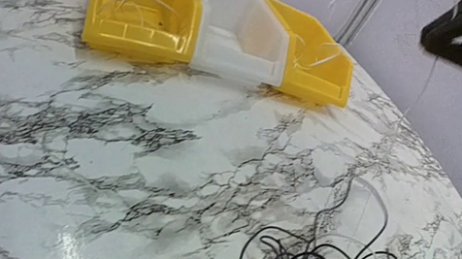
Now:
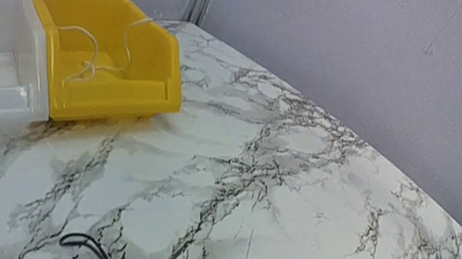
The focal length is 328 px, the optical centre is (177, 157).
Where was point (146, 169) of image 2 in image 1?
[321, 134]
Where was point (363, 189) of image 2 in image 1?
[435, 200]
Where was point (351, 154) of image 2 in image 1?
[434, 177]
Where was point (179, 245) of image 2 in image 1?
[337, 179]
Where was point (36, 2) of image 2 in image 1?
[271, 8]
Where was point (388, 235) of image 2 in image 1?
[444, 233]
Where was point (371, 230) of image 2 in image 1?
[434, 224]
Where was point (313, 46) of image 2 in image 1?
[428, 92]
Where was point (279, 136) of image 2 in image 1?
[392, 146]
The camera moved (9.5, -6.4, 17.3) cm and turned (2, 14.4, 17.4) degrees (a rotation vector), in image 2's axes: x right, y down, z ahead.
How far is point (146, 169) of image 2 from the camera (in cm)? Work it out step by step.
Match in image 1: (321, 134)
Lens distortion: too large to triangulate
Depth by eye: about 26.3 cm
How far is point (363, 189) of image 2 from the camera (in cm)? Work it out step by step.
Match in image 1: (435, 200)
Lens distortion: too large to triangulate
Depth by eye: about 34.5 cm
